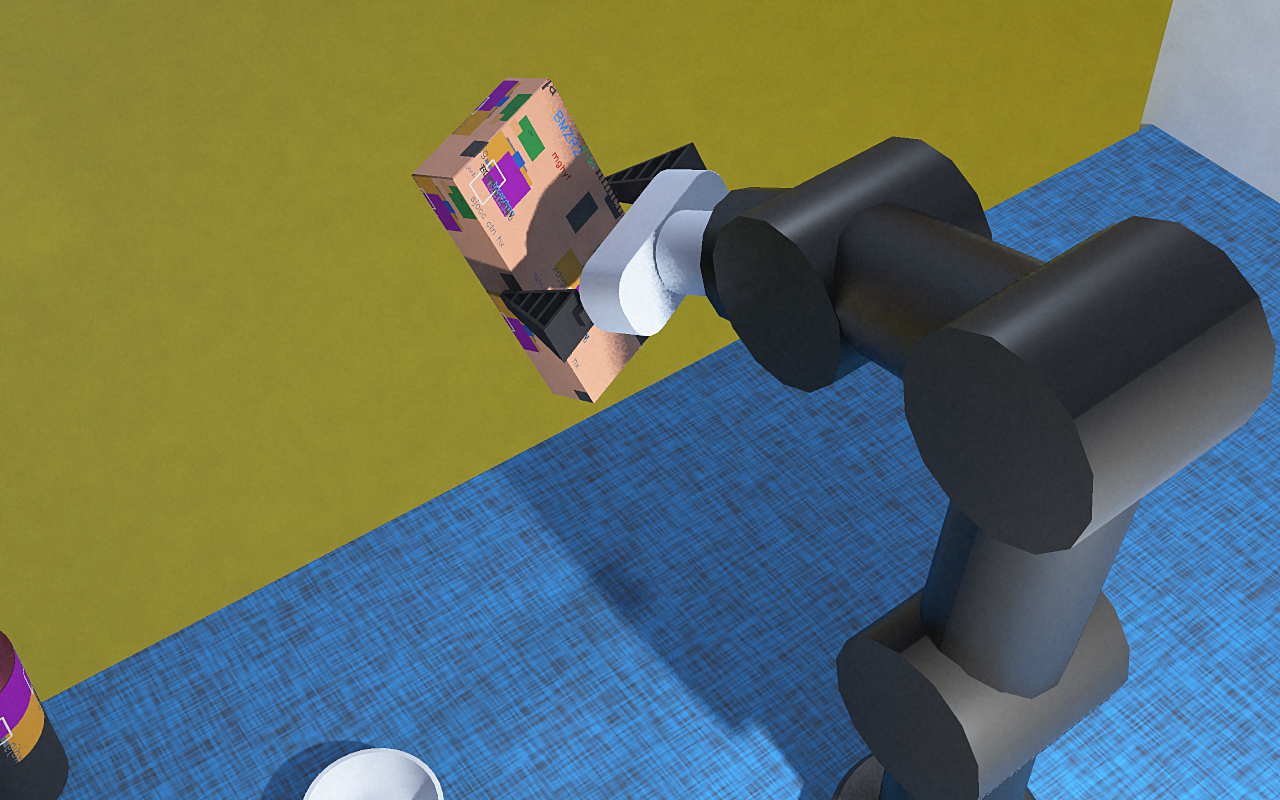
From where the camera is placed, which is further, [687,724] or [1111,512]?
[687,724]

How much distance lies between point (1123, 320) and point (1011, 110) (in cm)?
213.8

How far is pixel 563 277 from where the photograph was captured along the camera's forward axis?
3.084ft

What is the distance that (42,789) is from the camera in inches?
36.69

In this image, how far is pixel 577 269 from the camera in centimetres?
94.7

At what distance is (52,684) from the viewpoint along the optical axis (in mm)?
1848

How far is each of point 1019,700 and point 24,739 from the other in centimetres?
55.3

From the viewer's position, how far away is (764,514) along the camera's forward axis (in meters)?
1.104

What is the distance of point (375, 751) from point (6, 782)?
208 mm

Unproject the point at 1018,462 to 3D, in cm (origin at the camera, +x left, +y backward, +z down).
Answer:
(-14.1, -59.3, 2.3)

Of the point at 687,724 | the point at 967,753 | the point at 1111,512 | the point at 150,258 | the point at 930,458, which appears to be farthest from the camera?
the point at 150,258

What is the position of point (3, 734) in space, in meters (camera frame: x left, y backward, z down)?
(0.354, -0.883, 0.186)

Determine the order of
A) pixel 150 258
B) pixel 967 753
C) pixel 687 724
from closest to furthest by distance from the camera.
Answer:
1. pixel 967 753
2. pixel 687 724
3. pixel 150 258

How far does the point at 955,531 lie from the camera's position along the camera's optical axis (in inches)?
26.91

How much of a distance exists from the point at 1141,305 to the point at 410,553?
62.0 cm

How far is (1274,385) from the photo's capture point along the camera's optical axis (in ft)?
3.900

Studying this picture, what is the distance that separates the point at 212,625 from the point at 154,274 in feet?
4.664

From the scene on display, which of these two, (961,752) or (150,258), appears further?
(150,258)

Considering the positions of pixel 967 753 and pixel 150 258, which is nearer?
pixel 967 753

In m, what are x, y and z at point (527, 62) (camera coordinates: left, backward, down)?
(0.193, -2.731, -0.580)

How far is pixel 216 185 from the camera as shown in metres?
2.499

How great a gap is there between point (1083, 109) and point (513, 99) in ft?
6.301

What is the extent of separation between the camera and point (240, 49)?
276.5 centimetres
